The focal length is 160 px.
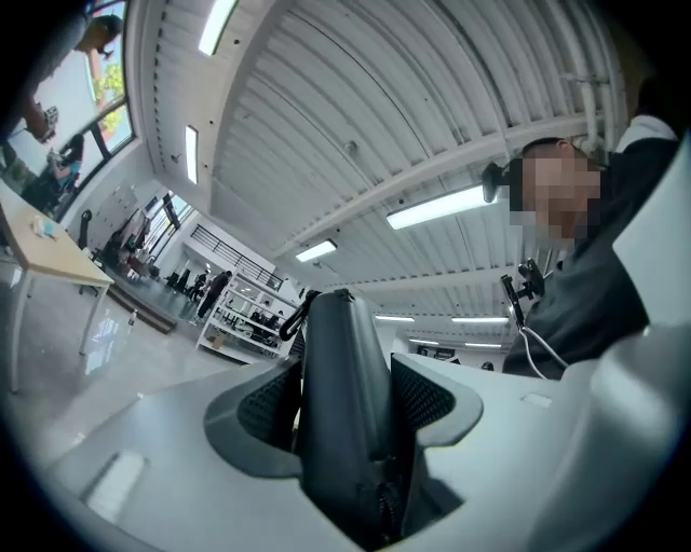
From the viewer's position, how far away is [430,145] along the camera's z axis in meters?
1.11

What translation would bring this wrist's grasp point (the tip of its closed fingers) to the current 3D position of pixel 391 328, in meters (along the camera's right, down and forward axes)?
(1.850, 2.007, 5.905)

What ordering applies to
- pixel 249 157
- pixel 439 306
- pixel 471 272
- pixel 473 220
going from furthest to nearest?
pixel 439 306, pixel 471 272, pixel 249 157, pixel 473 220

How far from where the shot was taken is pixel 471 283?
2.22 m

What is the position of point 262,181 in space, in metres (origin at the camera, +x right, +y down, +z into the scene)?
(-1.232, -1.441, 2.144)

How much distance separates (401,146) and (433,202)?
61.5cm

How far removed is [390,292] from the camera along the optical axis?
3.98 metres

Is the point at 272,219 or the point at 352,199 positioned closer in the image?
the point at 352,199

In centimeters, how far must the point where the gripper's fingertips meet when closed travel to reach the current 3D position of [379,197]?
181.0

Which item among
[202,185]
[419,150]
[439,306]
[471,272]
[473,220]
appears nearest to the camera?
[419,150]

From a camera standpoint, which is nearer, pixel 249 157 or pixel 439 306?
pixel 249 157

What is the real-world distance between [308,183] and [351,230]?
0.96m

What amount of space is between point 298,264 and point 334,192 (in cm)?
285.7

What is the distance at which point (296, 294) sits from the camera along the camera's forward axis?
975.3 centimetres

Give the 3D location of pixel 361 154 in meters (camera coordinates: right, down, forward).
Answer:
(0.181, -1.239, 1.437)

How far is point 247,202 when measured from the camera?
8.799 feet

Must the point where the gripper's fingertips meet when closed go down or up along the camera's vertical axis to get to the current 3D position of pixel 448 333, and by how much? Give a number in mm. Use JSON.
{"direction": "down", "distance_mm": 2103}

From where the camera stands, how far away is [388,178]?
5.162 feet

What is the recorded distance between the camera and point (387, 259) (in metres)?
2.91

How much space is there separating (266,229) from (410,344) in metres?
6.66

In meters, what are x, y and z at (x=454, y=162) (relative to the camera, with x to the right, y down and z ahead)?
(0.907, -0.932, 1.024)

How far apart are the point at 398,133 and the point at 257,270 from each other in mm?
9528

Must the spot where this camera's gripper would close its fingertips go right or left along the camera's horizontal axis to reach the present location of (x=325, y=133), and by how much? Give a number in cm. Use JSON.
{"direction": "left", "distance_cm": 18.8}

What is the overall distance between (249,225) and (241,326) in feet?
7.70

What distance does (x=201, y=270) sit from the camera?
7.33 metres

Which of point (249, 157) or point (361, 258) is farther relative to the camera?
point (361, 258)

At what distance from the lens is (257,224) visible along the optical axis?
3325mm
